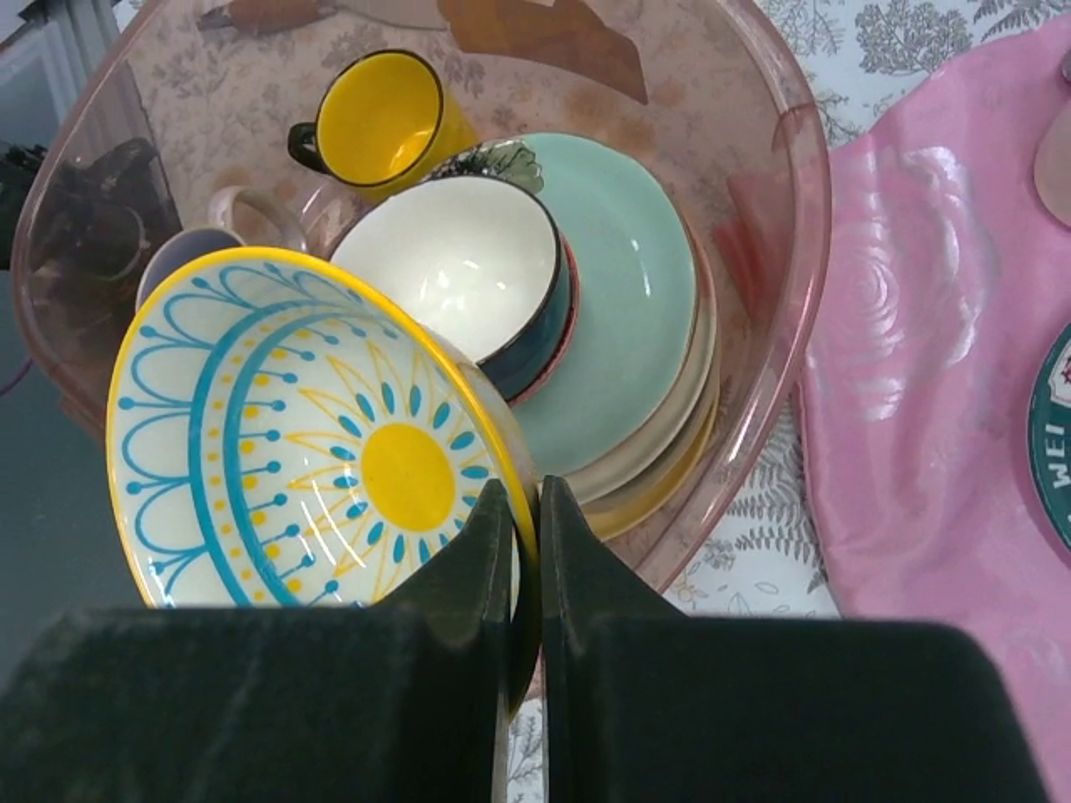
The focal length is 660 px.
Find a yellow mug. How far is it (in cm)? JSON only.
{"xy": [389, 124], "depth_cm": 43.2}
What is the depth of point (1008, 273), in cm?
34.6
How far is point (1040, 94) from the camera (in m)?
0.356
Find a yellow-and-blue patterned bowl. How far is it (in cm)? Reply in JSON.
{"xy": [307, 444], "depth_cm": 18.7}
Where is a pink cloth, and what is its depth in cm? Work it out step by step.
Position in the image: (946, 301)
Opposite edges: (804, 409), (1026, 409)
Size in pixels = 1026 − 804 = 222 px
Physical size ≈ 11.4 cm
Depth = focal length × physical size ÷ size in pixels = 660 × 11.4 ÷ 222 = 33.9 cm
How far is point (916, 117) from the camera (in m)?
0.360
